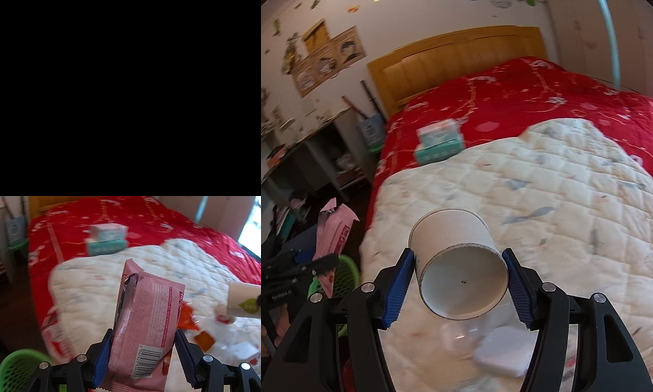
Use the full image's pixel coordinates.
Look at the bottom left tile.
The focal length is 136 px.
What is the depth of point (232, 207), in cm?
123.1
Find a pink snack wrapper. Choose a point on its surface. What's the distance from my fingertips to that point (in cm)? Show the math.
Where the fingertips would meet: pixel (145, 333), depth ≈ 13.1 cm
Pink snack wrapper: pixel (144, 331), depth ≈ 10.5 cm
Ahead = object depth − fingertip depth = 10.5 − 13.1 = -2.6 cm
Right of the fingertips ≈ 0.0 cm
Down from the fingertips ≈ -0.8 cm
Straight-line distance = √(ahead² + right² + down²) = √((-2.6)² + 0.0² + (-0.8)²) = 2.7 cm
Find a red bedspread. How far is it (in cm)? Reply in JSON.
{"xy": [122, 221], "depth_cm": 87.6}
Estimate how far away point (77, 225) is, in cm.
65.4
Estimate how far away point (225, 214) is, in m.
1.372
